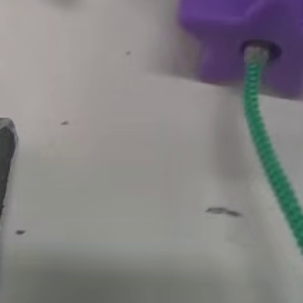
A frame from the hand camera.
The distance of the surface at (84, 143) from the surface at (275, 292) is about 44 mm.
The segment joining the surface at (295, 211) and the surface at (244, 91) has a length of 24 mm.
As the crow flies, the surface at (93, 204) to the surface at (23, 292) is 19 mm.
